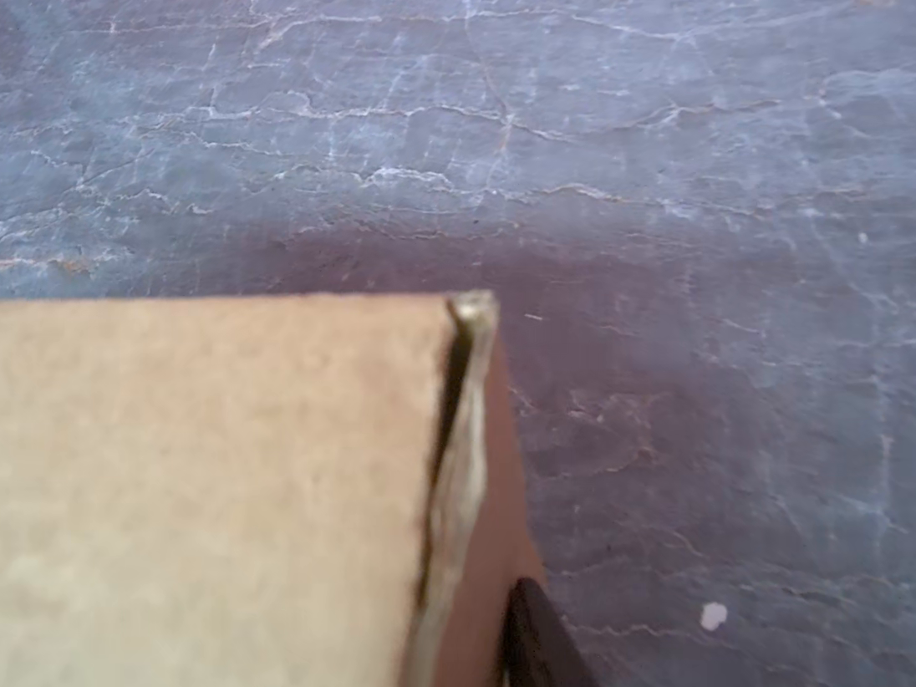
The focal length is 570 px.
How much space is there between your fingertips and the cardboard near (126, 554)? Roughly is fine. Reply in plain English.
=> 5 cm away.
